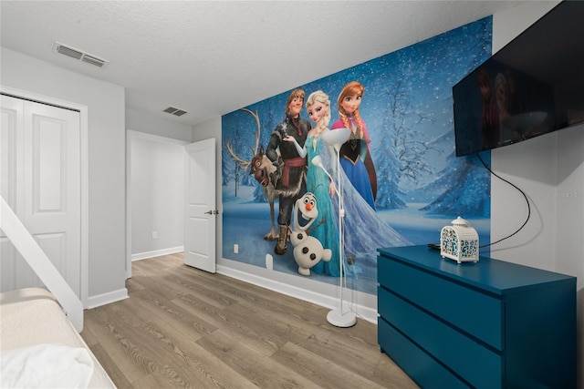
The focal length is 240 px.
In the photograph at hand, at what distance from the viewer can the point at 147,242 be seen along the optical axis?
4.51 m

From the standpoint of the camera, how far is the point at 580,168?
50.7 inches

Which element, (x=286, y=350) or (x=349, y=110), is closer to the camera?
(x=286, y=350)

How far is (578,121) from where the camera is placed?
3.50ft

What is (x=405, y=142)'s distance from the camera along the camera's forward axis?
2068 millimetres

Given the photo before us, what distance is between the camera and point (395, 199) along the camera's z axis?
212cm

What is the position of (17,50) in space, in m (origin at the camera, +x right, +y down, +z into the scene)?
(-2.38, -1.25, 2.09)

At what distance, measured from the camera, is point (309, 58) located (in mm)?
2217

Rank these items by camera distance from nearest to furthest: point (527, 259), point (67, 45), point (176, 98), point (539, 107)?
point (539, 107) < point (527, 259) < point (67, 45) < point (176, 98)

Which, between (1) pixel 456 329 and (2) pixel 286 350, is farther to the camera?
(2) pixel 286 350

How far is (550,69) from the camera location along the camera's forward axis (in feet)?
3.65

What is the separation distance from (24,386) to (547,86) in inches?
82.9

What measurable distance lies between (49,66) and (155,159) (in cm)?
248

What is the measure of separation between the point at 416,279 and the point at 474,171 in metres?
0.95

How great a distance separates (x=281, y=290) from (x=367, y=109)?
2.21 m

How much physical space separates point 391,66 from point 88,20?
2364 mm

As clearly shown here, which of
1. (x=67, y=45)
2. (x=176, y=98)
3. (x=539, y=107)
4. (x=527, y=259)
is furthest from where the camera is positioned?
(x=176, y=98)

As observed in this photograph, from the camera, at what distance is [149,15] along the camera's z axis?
5.44 feet

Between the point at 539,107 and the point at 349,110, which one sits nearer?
the point at 539,107

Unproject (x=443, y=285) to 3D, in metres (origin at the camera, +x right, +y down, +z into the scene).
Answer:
(0.79, 0.48, 1.27)

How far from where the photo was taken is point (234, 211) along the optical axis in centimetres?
350

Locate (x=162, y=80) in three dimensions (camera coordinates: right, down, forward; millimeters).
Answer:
(-1399, -1236, 2615)

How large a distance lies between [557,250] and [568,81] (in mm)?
1000
